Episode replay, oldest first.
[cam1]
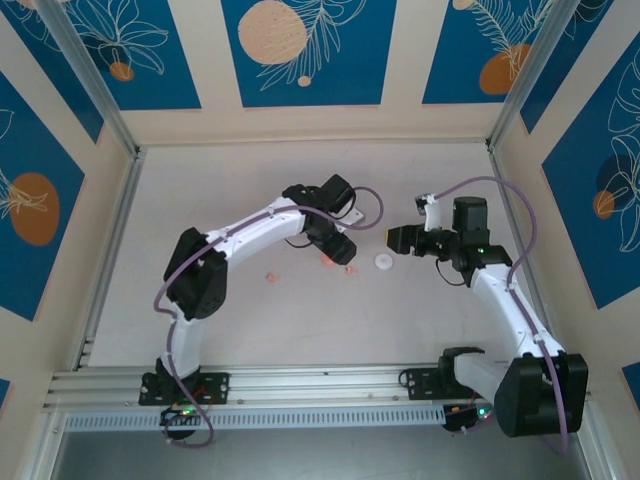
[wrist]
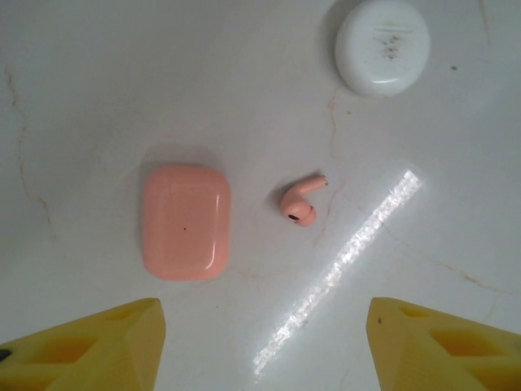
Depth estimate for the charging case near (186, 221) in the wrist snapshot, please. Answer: about 157 mm
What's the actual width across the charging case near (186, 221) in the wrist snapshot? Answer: about 43 mm
